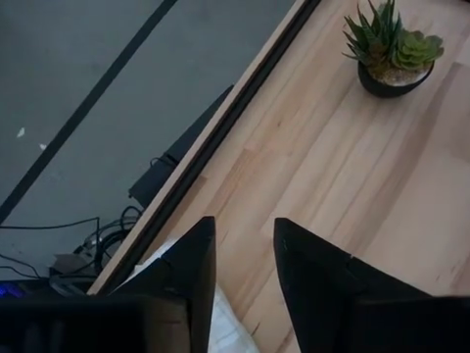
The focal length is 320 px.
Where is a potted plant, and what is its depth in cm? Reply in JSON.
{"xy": [396, 53], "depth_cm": 44.9}
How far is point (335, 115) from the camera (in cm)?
51.7
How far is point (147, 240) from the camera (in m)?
0.499
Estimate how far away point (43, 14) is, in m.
1.933
